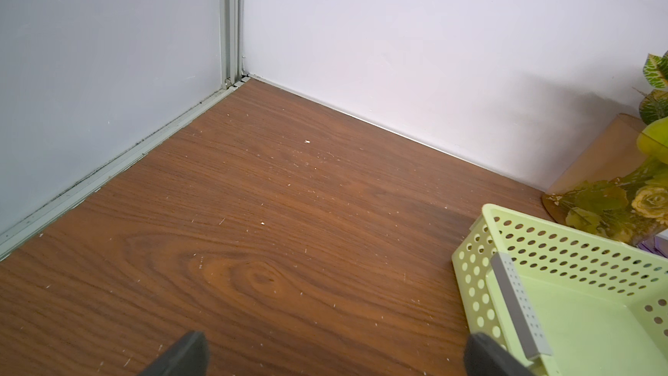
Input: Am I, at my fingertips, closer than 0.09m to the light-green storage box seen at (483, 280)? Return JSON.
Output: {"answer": false}
